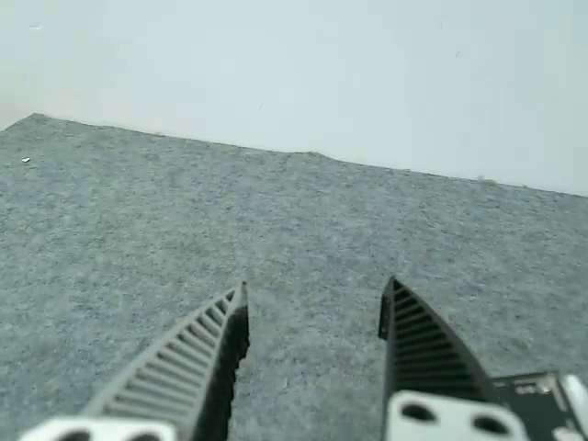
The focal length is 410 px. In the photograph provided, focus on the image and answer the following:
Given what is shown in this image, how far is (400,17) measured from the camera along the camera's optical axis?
375 millimetres

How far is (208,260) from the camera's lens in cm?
32.7

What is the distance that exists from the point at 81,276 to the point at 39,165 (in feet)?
0.637

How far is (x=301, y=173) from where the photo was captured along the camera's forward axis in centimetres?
43.9

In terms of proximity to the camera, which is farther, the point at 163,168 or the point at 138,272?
the point at 163,168

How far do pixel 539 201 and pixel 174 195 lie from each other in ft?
1.174

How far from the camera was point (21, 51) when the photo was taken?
48.5 cm

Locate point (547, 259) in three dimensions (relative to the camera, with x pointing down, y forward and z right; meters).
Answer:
(0.031, 0.341, 0.209)

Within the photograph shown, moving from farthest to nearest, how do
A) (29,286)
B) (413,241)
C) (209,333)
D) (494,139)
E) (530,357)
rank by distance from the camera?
(494,139) → (413,241) → (29,286) → (530,357) → (209,333)

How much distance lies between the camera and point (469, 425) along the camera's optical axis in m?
0.073

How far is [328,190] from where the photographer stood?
0.413m

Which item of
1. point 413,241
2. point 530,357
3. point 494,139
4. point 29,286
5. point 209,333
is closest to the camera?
point 209,333

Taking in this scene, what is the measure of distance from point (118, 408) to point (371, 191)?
361 mm

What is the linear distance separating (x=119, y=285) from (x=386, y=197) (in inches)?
9.88

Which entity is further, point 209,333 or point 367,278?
point 367,278

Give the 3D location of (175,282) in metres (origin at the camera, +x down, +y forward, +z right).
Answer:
(0.045, 0.307, -0.086)

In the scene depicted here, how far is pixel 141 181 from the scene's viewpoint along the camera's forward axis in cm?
41.7

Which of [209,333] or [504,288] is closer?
[209,333]

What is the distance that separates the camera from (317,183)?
1.388 ft

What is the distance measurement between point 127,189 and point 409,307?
0.352 m

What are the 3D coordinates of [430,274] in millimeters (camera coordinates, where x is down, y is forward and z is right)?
(41, 322, 107)

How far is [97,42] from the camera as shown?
1.497 feet
